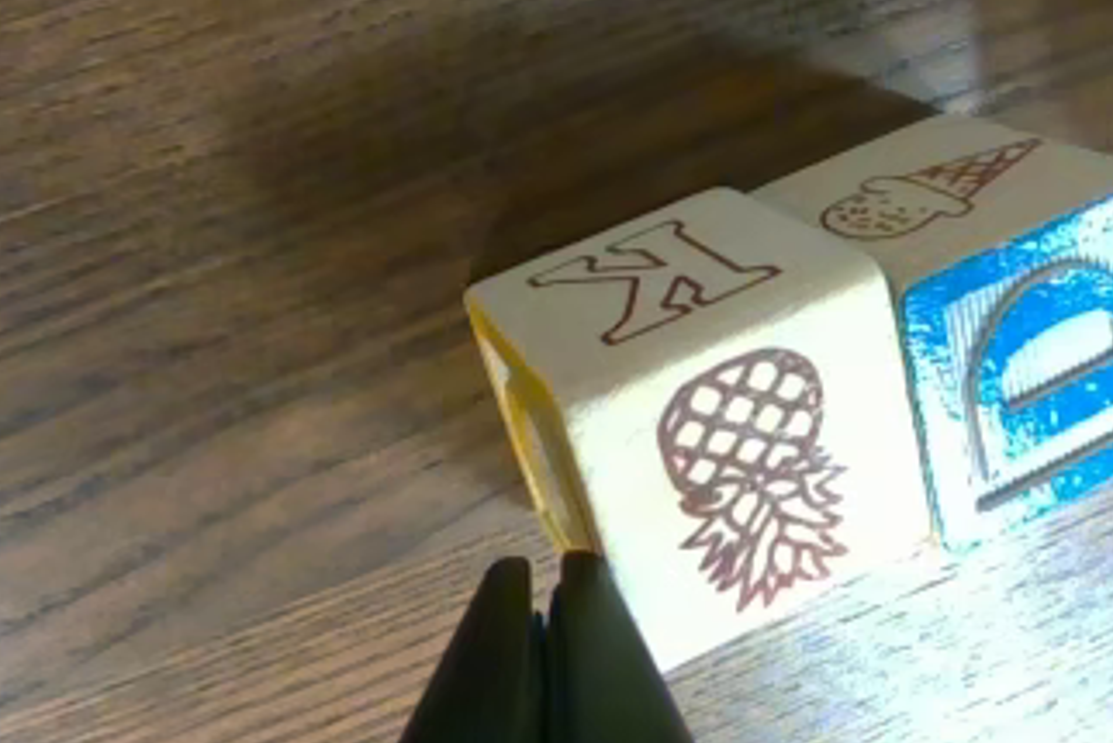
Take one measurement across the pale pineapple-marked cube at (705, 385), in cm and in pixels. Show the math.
True size ≈ 3.9 cm
Opposite edges: (638, 218), (794, 606)
Apparent size = sqrt((794 - 638)^2 + (606 - 218)^2) = 418 px
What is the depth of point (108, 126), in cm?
10.0
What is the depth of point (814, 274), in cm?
9.6
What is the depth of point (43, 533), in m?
0.107
